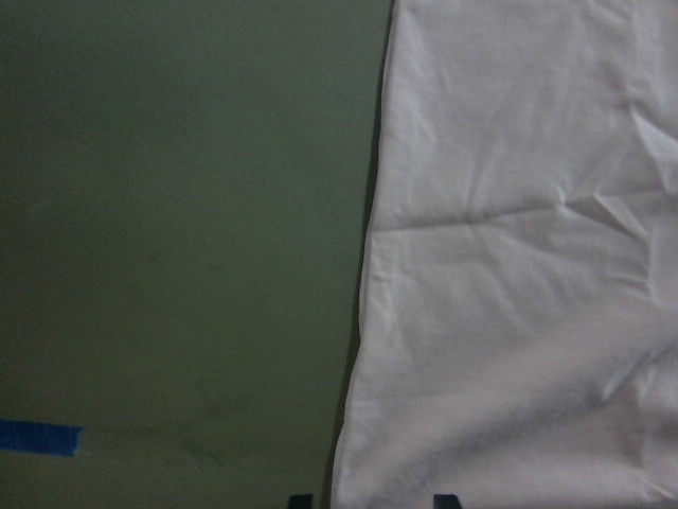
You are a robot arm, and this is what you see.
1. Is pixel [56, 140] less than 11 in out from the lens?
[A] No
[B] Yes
[B]
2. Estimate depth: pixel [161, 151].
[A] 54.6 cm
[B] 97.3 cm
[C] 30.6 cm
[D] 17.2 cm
[D]
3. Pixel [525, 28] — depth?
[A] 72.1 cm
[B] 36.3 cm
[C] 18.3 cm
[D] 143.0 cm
[C]
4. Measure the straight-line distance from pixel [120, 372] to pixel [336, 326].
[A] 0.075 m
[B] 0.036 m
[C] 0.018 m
[A]
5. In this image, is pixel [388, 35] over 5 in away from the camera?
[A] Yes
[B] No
[A]
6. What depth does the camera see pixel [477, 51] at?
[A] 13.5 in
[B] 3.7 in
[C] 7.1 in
[C]
